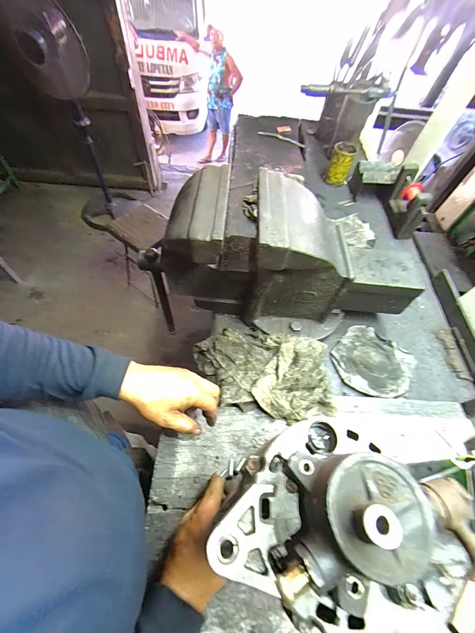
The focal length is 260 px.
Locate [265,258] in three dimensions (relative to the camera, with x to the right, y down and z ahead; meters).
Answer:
(0.043, -0.088, 0.403)

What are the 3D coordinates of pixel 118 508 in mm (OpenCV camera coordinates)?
(-119, 192, 265)

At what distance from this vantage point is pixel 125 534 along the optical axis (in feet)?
0.837

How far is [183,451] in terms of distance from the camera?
445 millimetres

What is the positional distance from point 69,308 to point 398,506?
1.777 meters

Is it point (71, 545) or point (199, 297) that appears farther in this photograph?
point (199, 297)

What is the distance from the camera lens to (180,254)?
1.400 ft

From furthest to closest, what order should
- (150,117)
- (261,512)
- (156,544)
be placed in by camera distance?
(150,117)
(156,544)
(261,512)

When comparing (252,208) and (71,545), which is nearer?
(71,545)

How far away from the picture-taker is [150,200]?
6.839 ft

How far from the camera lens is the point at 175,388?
37.4 cm

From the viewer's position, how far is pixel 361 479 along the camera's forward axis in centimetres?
16.8

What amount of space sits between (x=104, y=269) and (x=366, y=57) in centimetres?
161.5

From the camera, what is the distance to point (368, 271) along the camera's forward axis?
533mm

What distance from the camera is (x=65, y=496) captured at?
21.9 centimetres

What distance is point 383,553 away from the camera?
149mm

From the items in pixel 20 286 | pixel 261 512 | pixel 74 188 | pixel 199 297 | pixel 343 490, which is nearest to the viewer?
pixel 343 490

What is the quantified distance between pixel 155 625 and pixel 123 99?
2.191m

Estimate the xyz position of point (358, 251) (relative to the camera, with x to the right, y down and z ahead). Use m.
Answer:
(0.257, -0.138, 0.563)

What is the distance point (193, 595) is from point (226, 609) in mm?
91

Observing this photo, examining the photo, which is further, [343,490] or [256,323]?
[256,323]

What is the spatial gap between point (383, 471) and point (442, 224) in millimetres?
1471

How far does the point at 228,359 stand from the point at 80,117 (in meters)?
1.623
